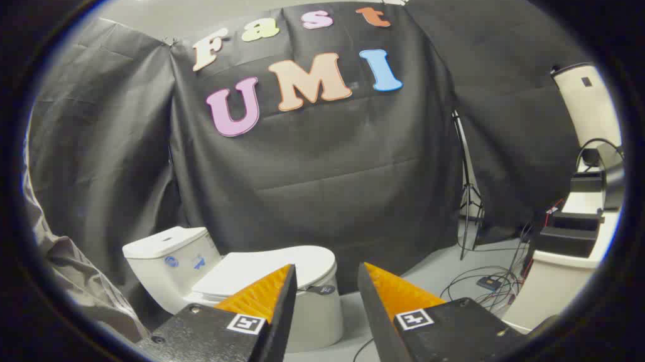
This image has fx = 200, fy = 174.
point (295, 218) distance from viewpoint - 84.9 cm
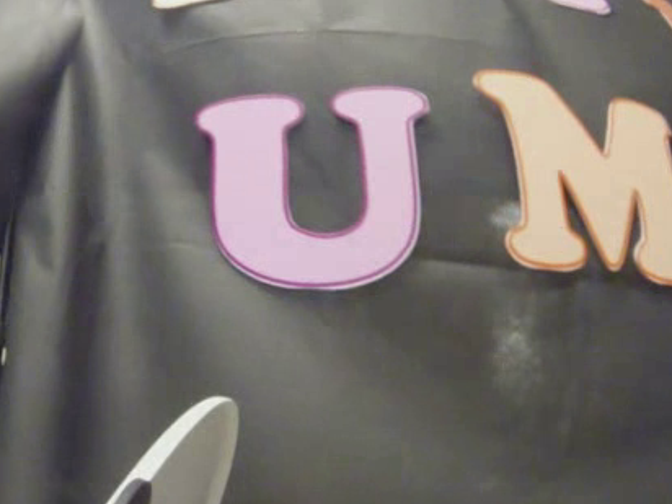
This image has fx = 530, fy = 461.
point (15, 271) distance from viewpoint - 55.6 cm
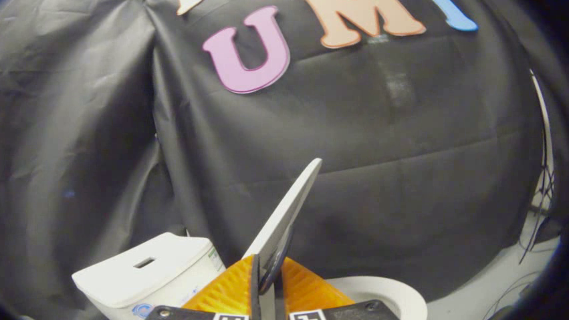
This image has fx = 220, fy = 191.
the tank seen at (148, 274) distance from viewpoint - 32.0 cm
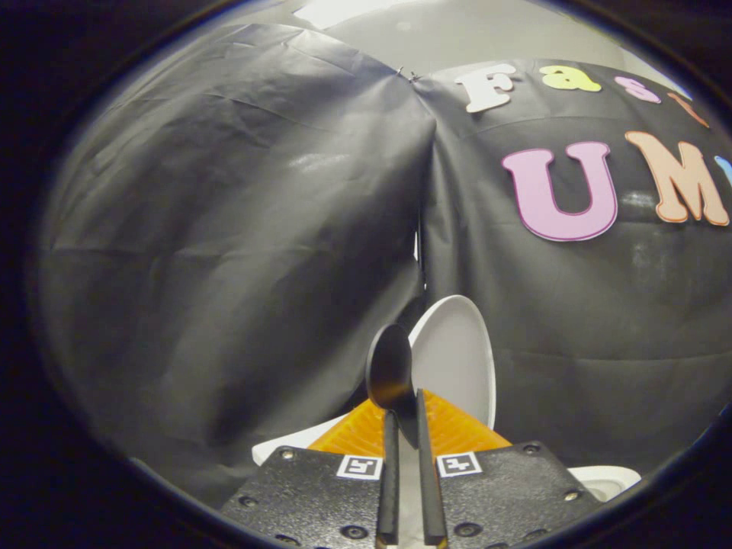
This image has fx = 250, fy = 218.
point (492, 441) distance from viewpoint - 6.8 cm
